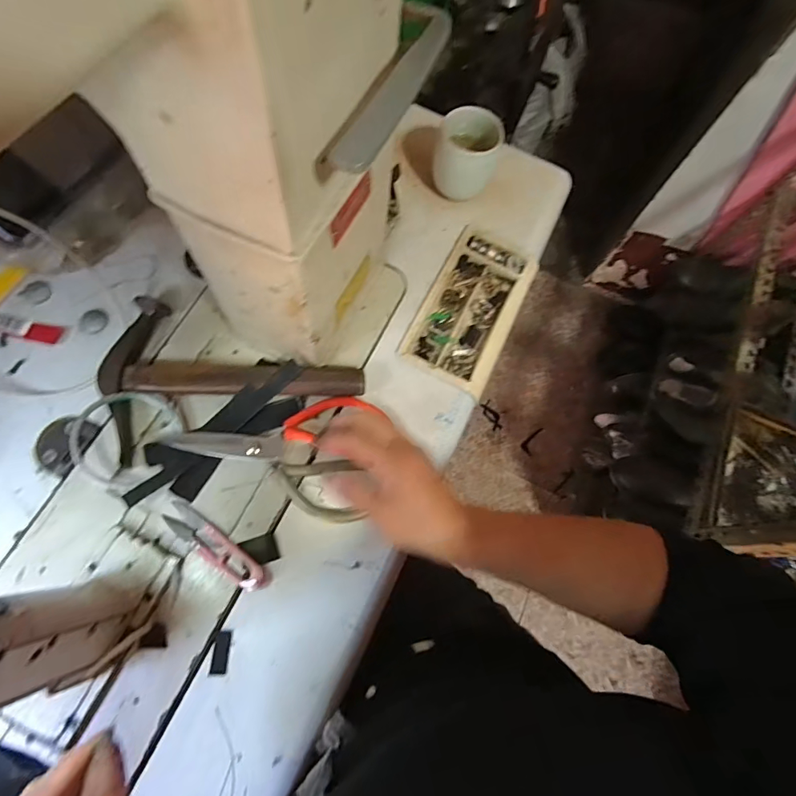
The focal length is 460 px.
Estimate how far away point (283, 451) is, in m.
0.410
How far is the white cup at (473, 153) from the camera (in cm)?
49.6
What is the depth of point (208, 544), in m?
0.376
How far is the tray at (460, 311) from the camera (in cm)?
49.7
